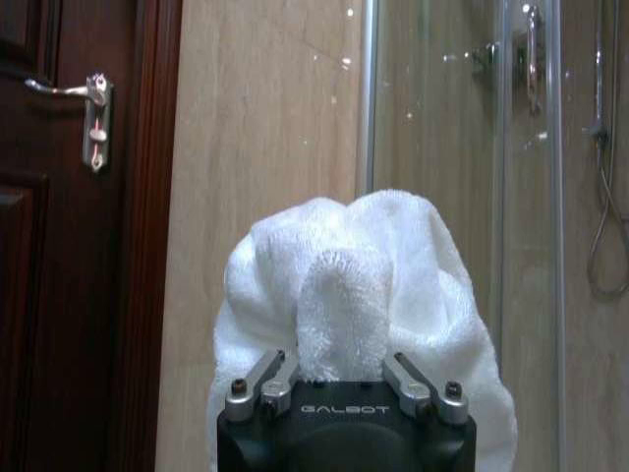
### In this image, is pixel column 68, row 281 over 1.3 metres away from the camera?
No.

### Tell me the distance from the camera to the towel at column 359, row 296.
0.166 metres.

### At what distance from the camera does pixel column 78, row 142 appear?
0.628 metres.

